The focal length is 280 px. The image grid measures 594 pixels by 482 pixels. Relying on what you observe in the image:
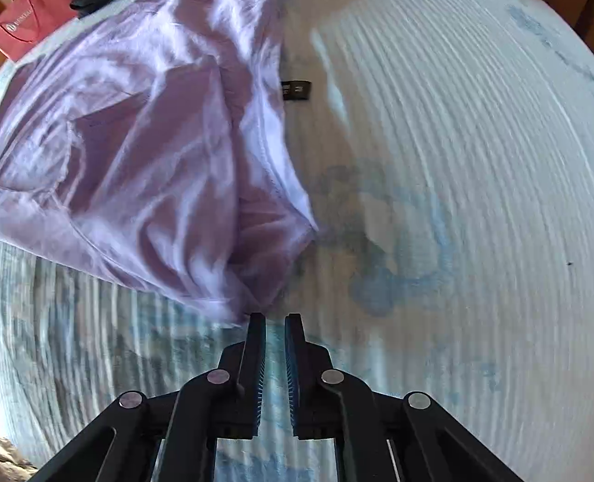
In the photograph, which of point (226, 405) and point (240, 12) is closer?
point (226, 405)

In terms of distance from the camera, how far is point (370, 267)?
0.418 ft

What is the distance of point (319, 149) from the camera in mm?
145

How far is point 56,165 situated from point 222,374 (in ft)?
0.722

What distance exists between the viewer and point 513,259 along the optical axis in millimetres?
119

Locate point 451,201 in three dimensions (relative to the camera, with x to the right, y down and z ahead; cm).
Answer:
(8.0, -2.1, 13.0)

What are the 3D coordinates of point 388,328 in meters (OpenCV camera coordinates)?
(0.042, 0.039, 0.120)

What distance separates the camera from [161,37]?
183mm

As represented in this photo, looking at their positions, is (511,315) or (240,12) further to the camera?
(240,12)

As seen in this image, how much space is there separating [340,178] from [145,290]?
117 millimetres

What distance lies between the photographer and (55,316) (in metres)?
0.140

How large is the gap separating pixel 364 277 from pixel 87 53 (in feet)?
1.242

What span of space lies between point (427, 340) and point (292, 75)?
0.170 meters

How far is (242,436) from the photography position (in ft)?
0.199

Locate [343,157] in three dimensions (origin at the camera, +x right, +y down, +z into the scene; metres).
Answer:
(0.025, -0.044, 0.142)

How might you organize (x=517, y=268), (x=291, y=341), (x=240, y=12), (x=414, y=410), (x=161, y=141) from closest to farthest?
(x=414, y=410) < (x=291, y=341) < (x=517, y=268) < (x=161, y=141) < (x=240, y=12)

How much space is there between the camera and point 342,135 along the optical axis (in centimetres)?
14.6

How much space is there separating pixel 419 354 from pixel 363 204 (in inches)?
3.02

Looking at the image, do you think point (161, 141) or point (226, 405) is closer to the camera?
point (226, 405)

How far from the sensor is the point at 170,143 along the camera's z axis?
5.60 inches

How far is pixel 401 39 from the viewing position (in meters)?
0.163

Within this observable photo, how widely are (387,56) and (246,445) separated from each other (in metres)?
0.248

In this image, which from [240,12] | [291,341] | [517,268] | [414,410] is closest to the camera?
[414,410]
